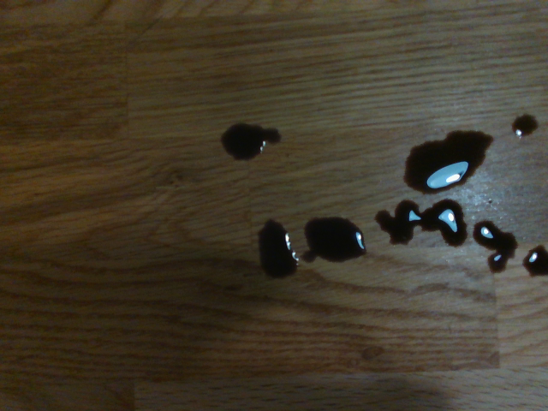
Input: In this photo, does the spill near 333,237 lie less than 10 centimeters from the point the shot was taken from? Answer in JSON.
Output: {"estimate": false}
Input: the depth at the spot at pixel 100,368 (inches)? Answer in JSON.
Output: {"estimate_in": 8.7}
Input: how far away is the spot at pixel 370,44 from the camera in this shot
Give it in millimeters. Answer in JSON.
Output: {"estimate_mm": 228}
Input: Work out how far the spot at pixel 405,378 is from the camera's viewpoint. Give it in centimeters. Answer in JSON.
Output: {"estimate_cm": 22.0}
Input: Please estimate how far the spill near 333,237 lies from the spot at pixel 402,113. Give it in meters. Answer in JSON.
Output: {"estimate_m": 0.062}
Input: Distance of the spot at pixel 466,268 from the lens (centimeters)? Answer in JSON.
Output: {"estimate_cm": 22.2}
